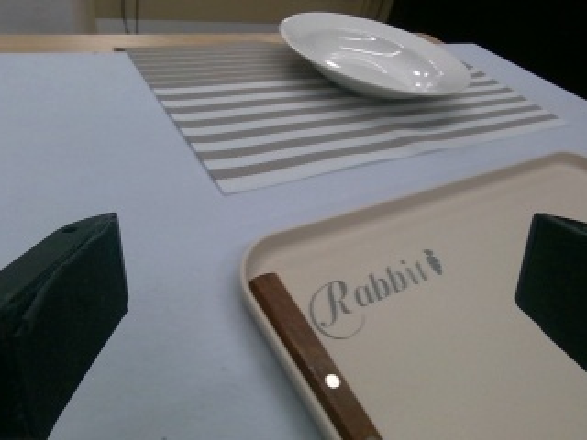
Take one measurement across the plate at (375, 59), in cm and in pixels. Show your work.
Actual size ≈ 20.2 cm
Opposite edges: (279, 27), (463, 89)
Size in the image = √((463 - 279)² + (89 - 27)²) = 194 px
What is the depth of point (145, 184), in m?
0.256
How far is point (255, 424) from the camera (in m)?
0.162
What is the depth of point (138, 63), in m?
0.382
